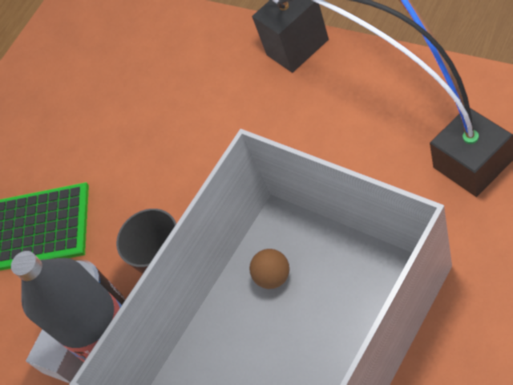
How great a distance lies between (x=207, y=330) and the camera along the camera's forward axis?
3.879ft

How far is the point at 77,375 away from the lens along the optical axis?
101.0 cm

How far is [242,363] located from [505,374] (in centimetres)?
34.5

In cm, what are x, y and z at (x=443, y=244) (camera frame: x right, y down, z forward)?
(23.8, 6.6, 106.2)

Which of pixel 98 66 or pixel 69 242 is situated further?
pixel 98 66

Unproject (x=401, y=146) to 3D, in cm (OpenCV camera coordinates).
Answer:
(21.9, -6.9, 125.8)

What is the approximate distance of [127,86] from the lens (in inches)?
57.66

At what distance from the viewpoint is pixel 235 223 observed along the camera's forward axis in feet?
3.956

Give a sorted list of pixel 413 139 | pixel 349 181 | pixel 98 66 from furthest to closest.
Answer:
pixel 98 66 → pixel 413 139 → pixel 349 181

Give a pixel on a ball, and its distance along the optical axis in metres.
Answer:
[269,269], 1.147 metres

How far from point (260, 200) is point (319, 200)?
10.5 cm

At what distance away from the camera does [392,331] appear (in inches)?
39.45

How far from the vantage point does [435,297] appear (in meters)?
1.123

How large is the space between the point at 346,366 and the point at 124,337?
29.4cm

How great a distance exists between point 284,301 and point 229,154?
8.80 inches

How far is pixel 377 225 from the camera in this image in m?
1.148

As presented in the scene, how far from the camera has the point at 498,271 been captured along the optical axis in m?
1.120
